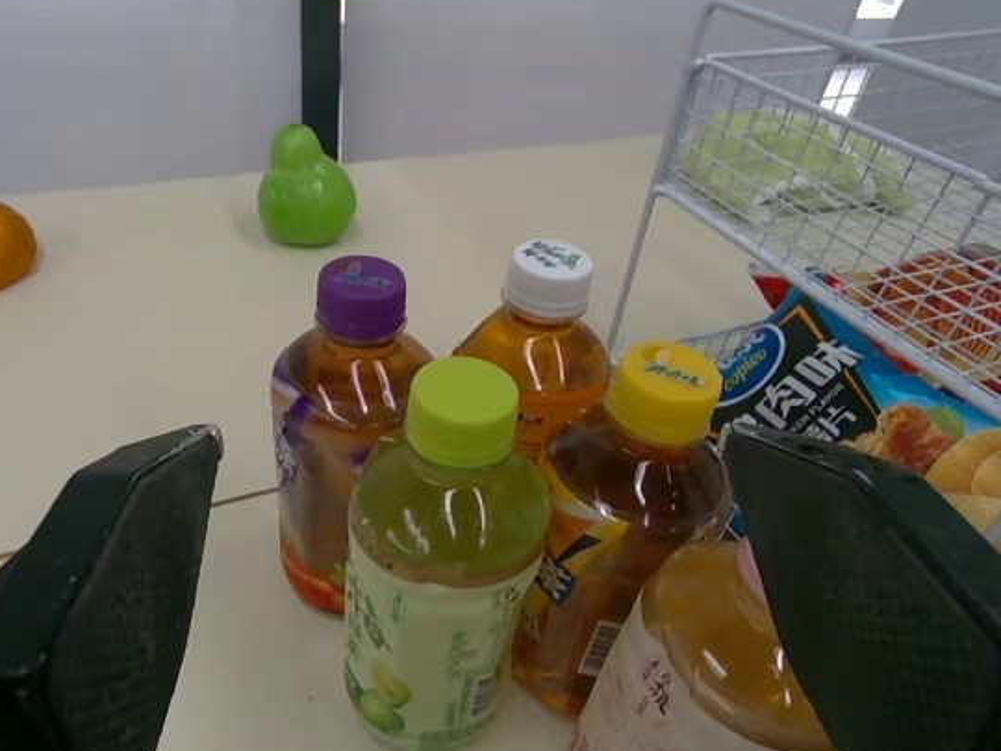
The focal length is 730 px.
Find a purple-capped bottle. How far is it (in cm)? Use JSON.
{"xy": [343, 375], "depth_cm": 24.7}
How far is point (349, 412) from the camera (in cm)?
24.5
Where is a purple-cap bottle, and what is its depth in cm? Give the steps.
Location: (360, 288)
Edges: (317, 299), (405, 299)
Apparent size = 405 - 317 = 88 px
Physical size: about 2.8 cm
Distance = focal length * physical size / apparent size = 730 * 2.8 / 88 = 23.2 cm
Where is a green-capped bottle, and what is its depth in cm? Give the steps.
Location: (451, 505)
Edges: (351, 533), (533, 578)
Apparent size = sqrt((533 - 351)^2 + (578 - 533)^2) = 187 px
Physical size: about 5.6 cm
Distance = focal length * physical size / apparent size = 730 * 5.6 / 187 = 21.9 cm
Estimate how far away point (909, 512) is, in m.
0.070
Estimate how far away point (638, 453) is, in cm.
21.7
